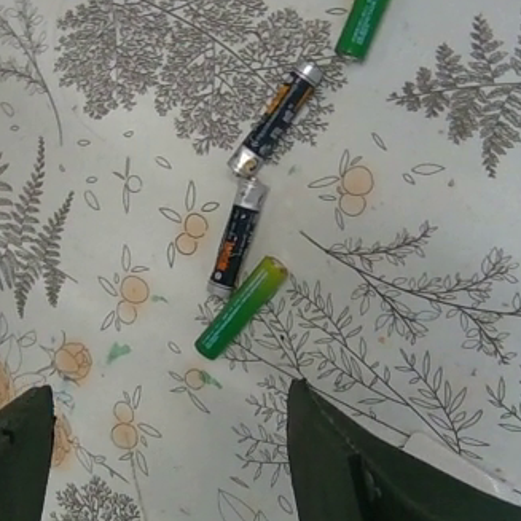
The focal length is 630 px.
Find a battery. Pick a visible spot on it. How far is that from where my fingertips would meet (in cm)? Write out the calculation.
Where the fingertips would meet: at (170, 401), depth ≈ 14.9 cm
Battery: at (300, 82), depth ≈ 20.3 cm
Forward = object depth - fingertip depth = 20.3 - 14.9 = 5.4 cm
Right of the fingertips ≈ 4.2 cm
Down from the fingertips ≈ -9.7 cm
Total distance = √(forward² + right² + down²) = √(5.4² + 4.2² + (-9.7)²) = 11.9 cm
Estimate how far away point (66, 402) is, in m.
0.272
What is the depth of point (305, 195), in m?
0.215
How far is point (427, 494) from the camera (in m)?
0.084
